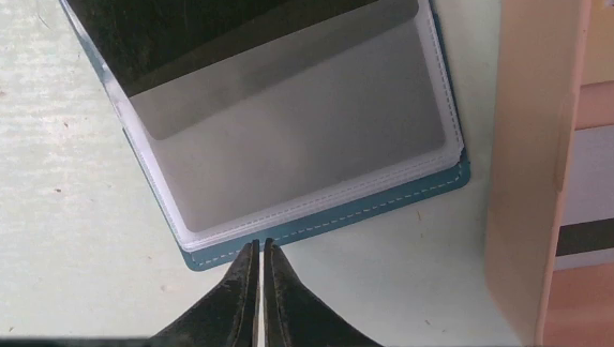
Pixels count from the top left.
### Tell me the distance from the camera to the spot at pixel [10, 193]. Answer in inches. Number only.
6.0

### Estimate the distance between the camera and the spot at pixel [4, 46]. Answer in inches. Number only.
5.3

### I want to know how far the spot at pixel [80, 206] is from the camera. Answer in inches. Number only.
6.1

### Let me know the depth of the spot at pixel [409, 6]. Answer in inches. Number only.
5.5

